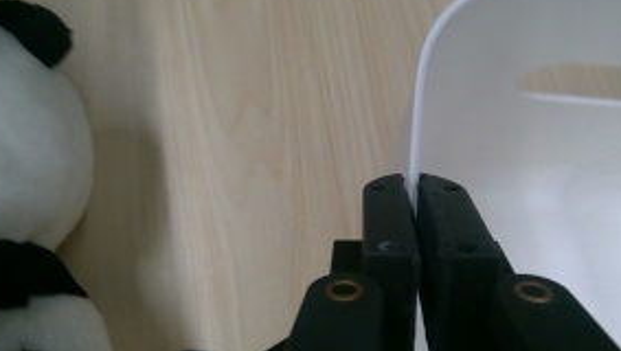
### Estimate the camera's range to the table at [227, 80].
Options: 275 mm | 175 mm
275 mm

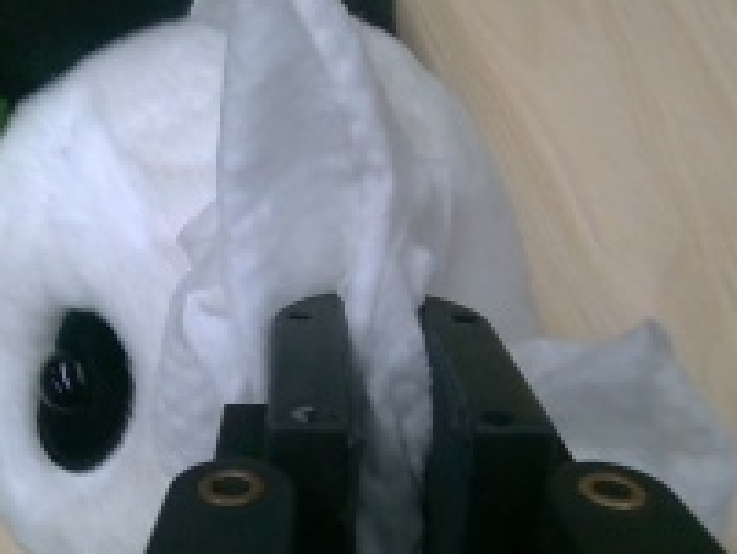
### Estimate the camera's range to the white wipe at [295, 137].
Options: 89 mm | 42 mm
89 mm

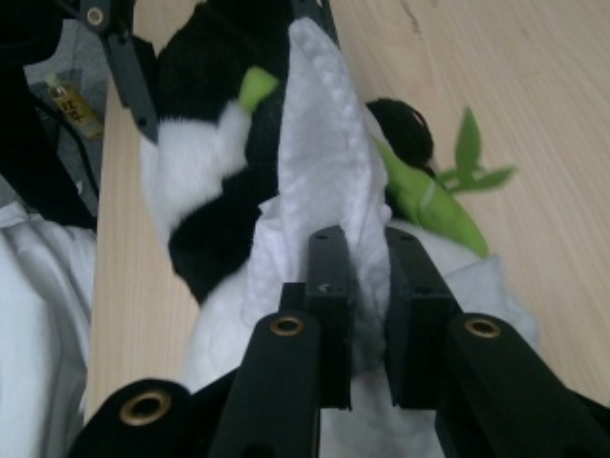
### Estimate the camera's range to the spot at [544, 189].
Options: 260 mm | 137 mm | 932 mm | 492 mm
260 mm

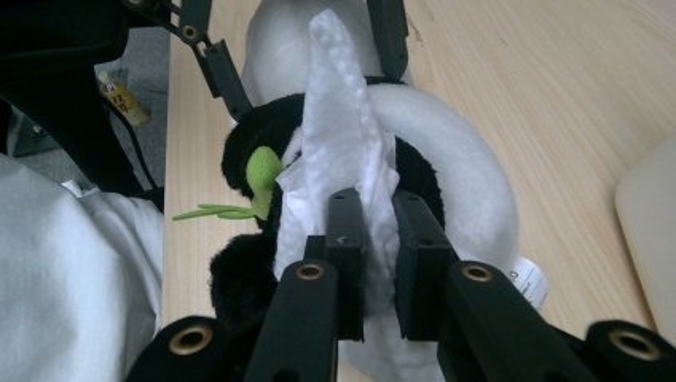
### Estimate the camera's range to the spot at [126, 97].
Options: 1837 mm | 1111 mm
1111 mm

